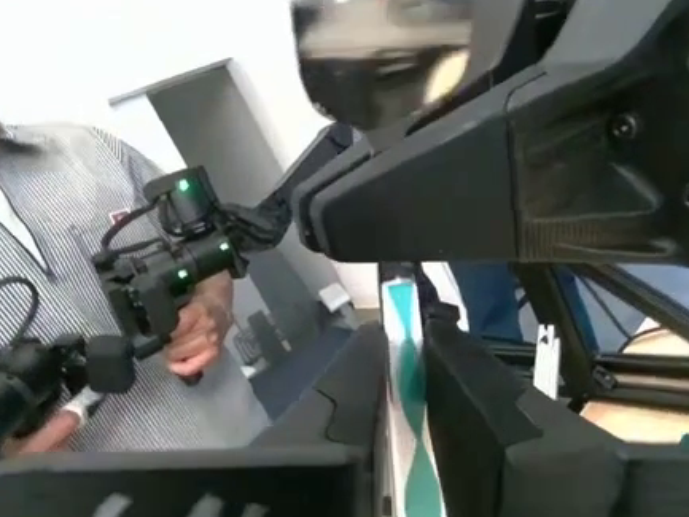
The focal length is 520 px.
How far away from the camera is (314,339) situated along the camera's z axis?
2270 millimetres

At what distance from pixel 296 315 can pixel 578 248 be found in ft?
7.203

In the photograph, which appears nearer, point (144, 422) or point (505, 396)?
point (505, 396)

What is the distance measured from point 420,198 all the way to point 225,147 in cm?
340.8

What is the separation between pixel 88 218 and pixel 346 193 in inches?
31.65

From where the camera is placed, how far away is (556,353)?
590mm

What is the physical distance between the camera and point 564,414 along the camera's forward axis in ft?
0.215

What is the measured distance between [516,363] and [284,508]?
75.0cm

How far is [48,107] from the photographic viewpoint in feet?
8.723

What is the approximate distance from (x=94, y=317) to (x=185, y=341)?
40.0 centimetres

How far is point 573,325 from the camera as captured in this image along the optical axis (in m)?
0.577

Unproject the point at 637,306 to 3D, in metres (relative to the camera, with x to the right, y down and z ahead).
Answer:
(0.291, 0.047, 0.500)

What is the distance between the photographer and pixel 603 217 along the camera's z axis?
0.109m

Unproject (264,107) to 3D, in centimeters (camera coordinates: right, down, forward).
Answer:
(-52.1, -99.8, 340.0)

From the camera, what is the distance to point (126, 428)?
0.704 meters

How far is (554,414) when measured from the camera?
0.065m

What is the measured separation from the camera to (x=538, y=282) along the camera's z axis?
56.8 centimetres

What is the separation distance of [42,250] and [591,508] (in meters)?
0.877

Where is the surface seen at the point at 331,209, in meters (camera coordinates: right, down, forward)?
(-0.003, -0.011, 0.110)

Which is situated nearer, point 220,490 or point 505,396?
point 220,490

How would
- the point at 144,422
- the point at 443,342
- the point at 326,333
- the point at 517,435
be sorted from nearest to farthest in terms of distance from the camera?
the point at 517,435 < the point at 443,342 < the point at 144,422 < the point at 326,333

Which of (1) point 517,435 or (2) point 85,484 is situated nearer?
(2) point 85,484

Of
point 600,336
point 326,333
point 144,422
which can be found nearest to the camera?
point 600,336
